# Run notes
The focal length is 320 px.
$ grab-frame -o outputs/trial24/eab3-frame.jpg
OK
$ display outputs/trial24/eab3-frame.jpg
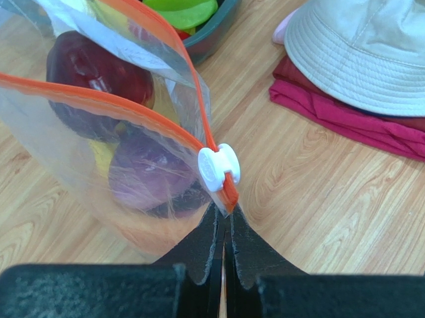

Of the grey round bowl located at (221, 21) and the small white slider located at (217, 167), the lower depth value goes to the small white slider.
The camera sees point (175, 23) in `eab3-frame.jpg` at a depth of 387 mm.
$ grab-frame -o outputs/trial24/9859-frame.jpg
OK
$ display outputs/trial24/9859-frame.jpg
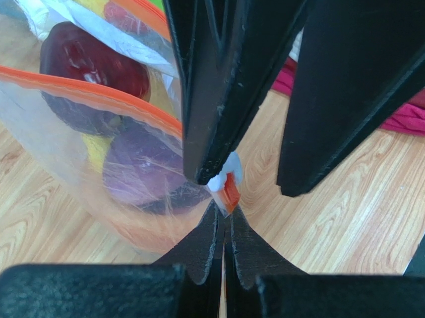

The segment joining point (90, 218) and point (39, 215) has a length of 68 mm.
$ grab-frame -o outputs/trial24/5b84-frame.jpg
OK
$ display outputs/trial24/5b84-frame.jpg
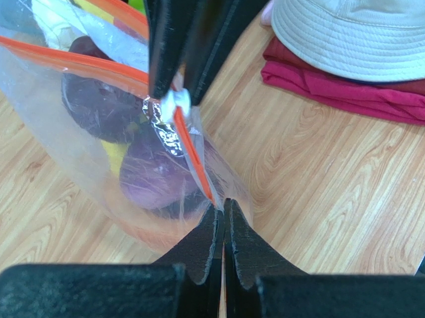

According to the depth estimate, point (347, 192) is 331 mm from the camera.
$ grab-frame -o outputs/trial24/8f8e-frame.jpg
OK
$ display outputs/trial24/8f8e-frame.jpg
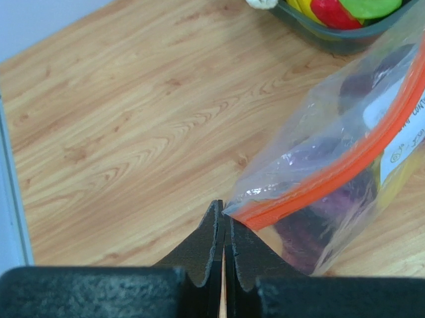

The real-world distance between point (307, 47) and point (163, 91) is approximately 227 mm.
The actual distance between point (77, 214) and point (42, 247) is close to 67 mm.
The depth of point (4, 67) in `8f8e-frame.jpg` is 621 mm.
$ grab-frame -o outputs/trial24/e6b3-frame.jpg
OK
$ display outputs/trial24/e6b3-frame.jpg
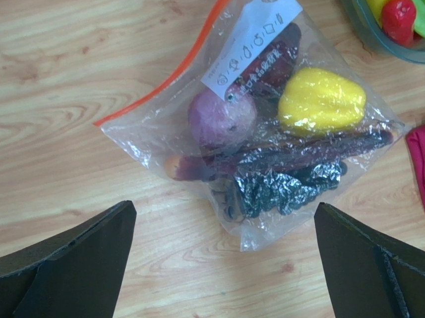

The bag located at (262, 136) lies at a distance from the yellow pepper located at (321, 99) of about 71 mm.
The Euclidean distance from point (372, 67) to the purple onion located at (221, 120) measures 225 mm.
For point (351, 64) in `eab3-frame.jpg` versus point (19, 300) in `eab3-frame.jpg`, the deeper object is point (351, 64) in `eab3-frame.jpg`.
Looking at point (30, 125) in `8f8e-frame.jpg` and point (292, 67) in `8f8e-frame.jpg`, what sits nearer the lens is point (292, 67) in `8f8e-frame.jpg`.
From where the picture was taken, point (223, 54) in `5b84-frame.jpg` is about 121 mm away.
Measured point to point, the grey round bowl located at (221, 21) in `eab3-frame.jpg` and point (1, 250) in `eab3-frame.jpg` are 376 mm apart.
